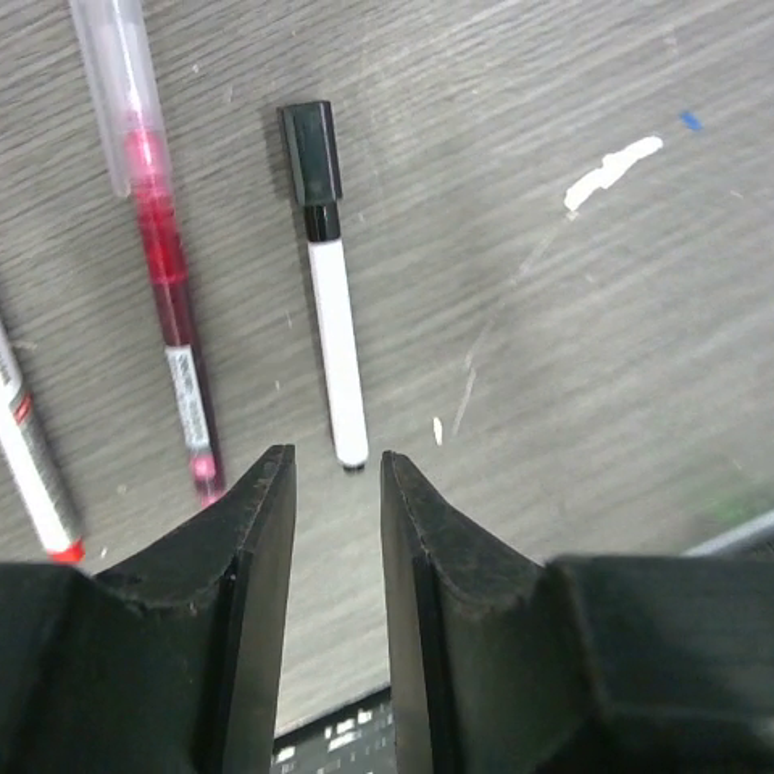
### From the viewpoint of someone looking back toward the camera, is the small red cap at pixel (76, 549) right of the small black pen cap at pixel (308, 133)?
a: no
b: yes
b

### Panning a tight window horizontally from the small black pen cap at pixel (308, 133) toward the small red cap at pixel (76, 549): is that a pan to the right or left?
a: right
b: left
b

